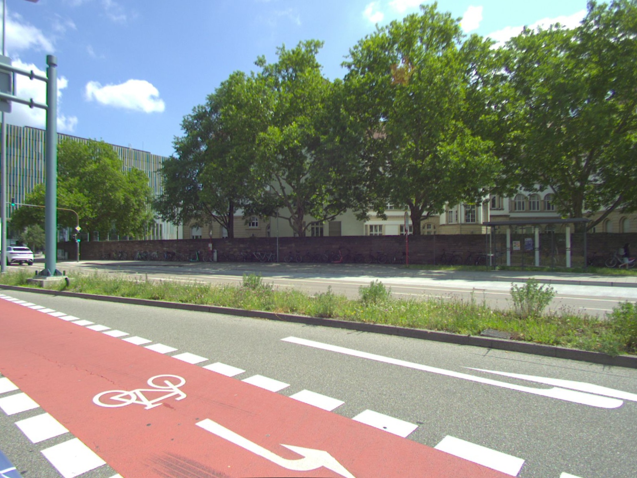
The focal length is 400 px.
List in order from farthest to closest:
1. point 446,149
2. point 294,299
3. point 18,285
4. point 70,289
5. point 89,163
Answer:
point 89,163 > point 446,149 > point 18,285 > point 70,289 > point 294,299

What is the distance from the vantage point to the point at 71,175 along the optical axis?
163 feet

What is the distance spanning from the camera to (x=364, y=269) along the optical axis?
26.3 metres

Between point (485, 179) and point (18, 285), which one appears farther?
point (485, 179)

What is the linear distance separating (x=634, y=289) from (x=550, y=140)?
10.6 meters

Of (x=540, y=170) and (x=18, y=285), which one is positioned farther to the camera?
(x=540, y=170)

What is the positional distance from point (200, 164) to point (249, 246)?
8379 mm

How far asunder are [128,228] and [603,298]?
5497 cm

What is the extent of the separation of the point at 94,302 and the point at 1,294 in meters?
4.27

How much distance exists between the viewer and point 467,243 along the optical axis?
1172 inches

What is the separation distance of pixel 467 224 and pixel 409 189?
33.9 metres

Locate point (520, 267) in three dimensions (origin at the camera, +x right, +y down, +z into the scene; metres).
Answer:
(11.42, 1.56, 23.38)

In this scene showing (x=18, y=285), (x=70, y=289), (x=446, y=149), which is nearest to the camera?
(x=70, y=289)

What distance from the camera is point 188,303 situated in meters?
8.67

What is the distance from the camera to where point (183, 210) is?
4218 cm

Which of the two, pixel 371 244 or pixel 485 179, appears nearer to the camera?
pixel 485 179

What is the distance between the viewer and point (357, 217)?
4007 centimetres

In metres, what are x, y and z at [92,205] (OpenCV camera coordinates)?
(-31.04, -4.47, 52.61)

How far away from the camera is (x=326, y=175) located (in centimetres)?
2656

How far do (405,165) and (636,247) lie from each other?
15.5 metres

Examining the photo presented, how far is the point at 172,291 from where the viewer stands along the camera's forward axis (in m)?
10.5

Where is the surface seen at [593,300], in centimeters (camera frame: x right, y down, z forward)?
(771, 168, 1179)

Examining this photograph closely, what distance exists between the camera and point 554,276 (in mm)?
18434
